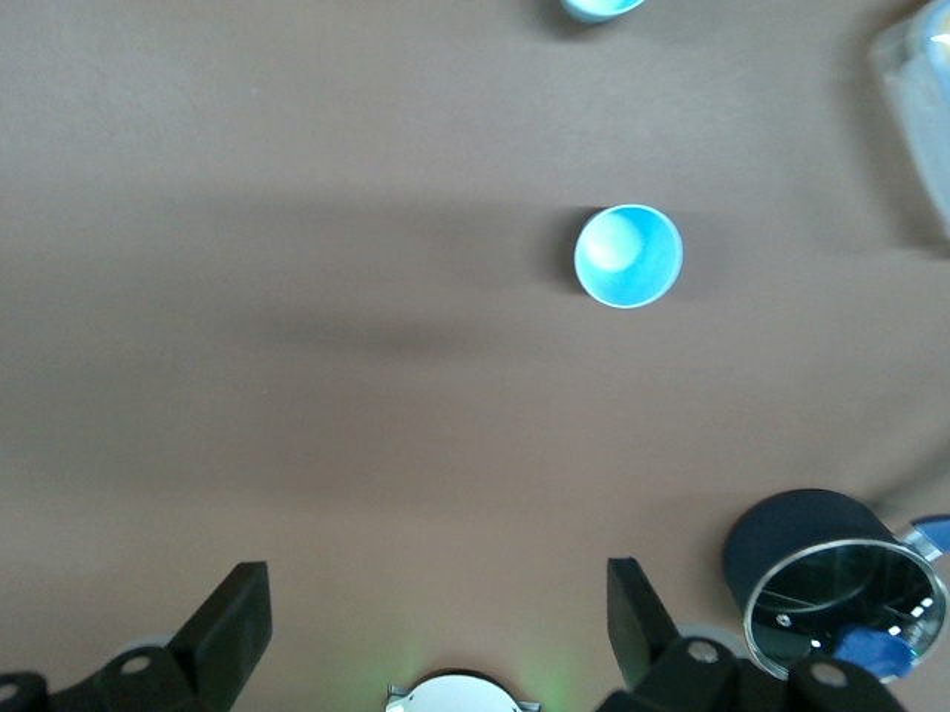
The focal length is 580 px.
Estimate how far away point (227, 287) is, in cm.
53.4
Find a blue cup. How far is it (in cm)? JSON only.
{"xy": [628, 252], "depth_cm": 48.5}
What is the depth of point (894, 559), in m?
0.51
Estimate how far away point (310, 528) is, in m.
0.62
